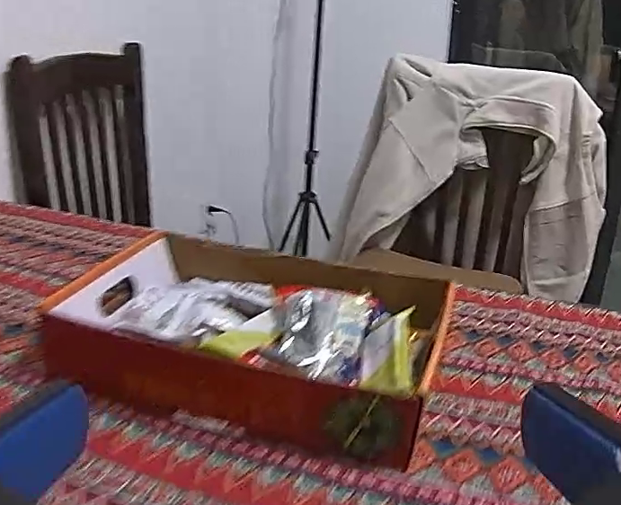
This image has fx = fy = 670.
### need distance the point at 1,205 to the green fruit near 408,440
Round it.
Green fruit not visible.

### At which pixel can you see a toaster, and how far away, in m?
Not visible.

